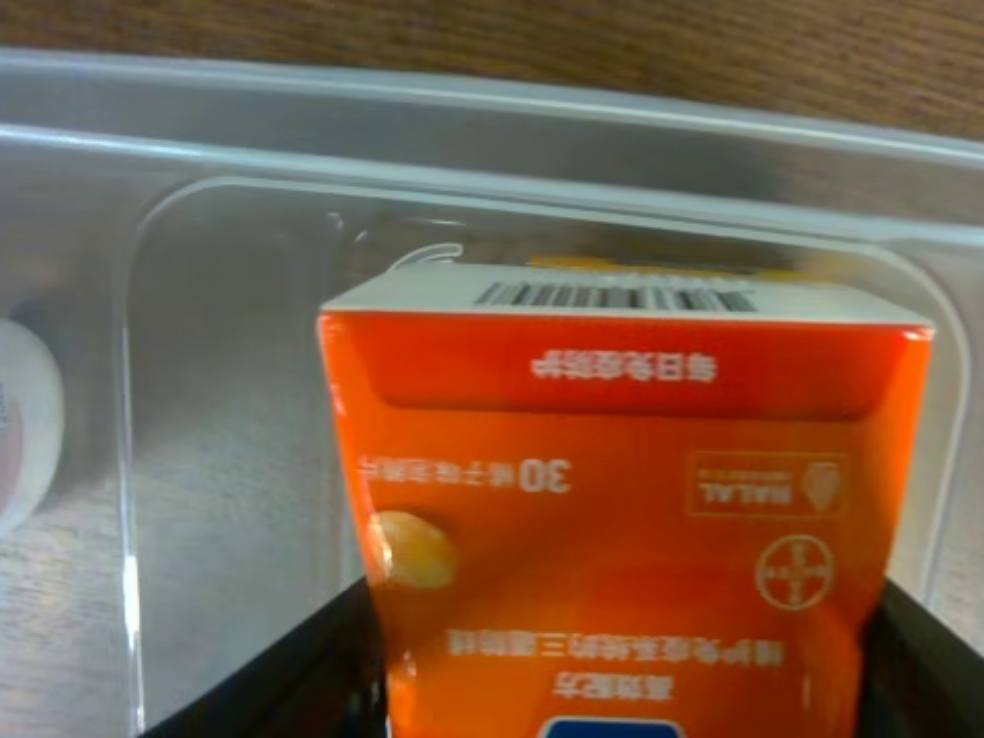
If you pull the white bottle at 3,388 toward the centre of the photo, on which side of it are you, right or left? right
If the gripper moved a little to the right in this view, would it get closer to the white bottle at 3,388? no
